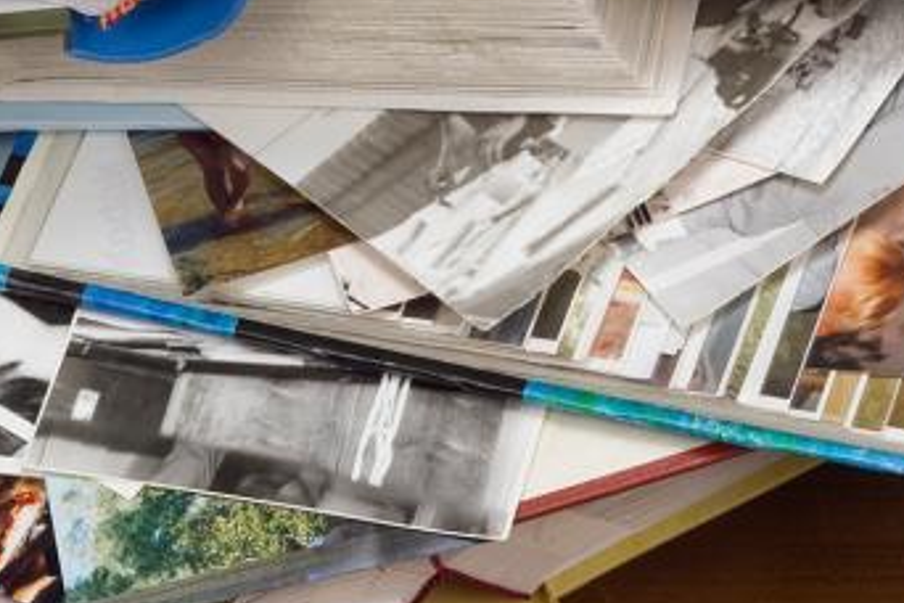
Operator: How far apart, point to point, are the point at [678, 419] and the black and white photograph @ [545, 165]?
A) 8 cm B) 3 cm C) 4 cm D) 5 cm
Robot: A
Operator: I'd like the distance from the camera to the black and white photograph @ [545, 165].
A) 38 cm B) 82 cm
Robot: B
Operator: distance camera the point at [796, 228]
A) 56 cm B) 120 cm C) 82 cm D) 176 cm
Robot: C
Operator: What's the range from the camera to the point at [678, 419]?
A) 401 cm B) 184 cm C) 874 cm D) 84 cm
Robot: D
